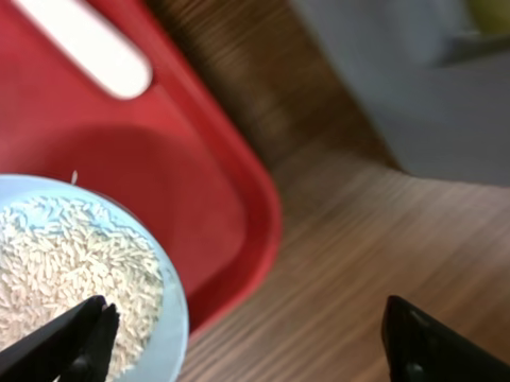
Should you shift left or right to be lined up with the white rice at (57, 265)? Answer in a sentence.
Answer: The white rice at (57, 265) lies to the gripper's left.
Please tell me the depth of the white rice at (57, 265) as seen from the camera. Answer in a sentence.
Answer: The white rice at (57, 265) is at a depth of 152 millimeters.
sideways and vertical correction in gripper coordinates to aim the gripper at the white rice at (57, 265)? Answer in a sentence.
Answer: The in-plane displacement from the gripper axis to the white rice at (57, 265) amounts to 84 millimeters left and 24 millimeters down.
